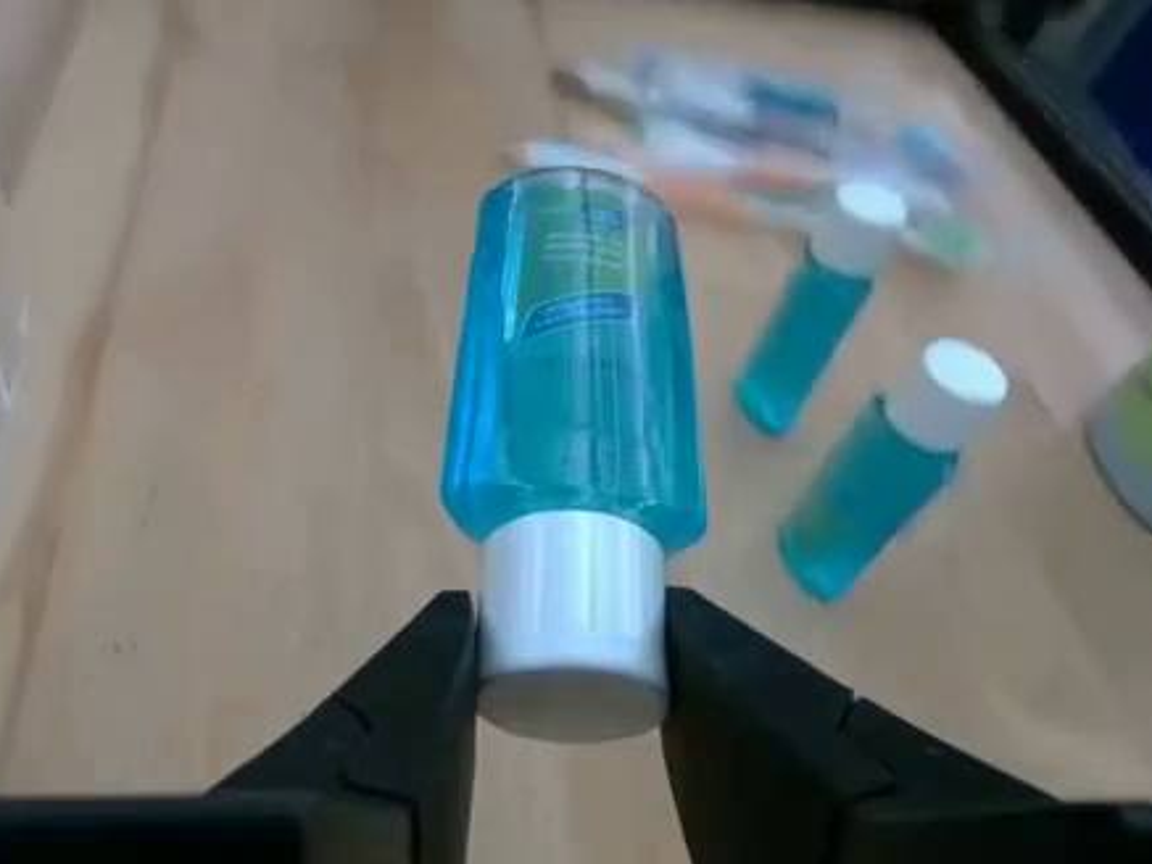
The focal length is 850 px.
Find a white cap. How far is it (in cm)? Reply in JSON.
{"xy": [570, 601], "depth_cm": 8.9}
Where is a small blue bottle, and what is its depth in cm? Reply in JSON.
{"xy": [887, 470], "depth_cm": 23.6}
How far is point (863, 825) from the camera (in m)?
0.055
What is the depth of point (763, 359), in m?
0.307
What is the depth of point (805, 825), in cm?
6.3
